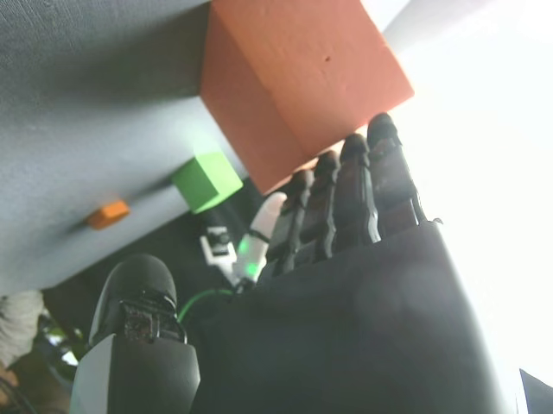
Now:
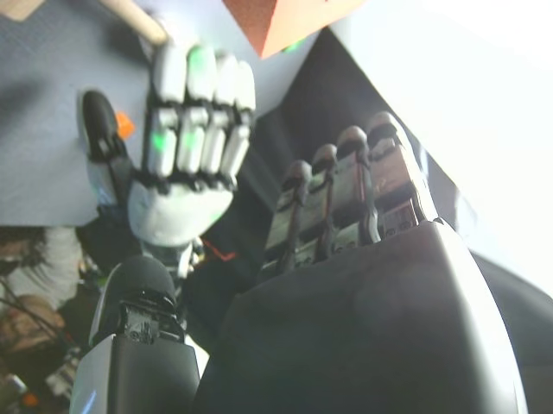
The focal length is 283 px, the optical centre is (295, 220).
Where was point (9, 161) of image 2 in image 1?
[15, 248]
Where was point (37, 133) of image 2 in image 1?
[49, 225]
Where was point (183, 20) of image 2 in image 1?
[199, 137]
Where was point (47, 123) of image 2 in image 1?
[60, 217]
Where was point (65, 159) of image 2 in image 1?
[65, 238]
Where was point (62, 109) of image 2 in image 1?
[78, 206]
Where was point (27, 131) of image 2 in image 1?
[41, 225]
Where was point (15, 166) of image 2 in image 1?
[18, 251]
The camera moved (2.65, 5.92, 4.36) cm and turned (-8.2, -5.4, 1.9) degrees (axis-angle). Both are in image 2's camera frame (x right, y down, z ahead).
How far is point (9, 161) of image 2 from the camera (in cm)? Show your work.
In image 1: (15, 248)
Lens distortion: too large to triangulate
Depth ≈ 30.0 cm
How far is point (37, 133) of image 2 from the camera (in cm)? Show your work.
In image 1: (49, 225)
Lens distortion: small
Without the rotation = (49, 225) rotated by (8.2, 5.4, -1.9) degrees = (91, 193)
Shift in y = 193 - 133 = 60 px
Pixels from centre = 193 - 220 = -27 px
Depth = (focal length × move down - pixels from centre × move ahead) / shift = (283 × 5.92 - (-27) × 4.36) / 60 = (1675.36 - (-117.72)) / 60 = 1793.08 / 60 = 29.9 cm
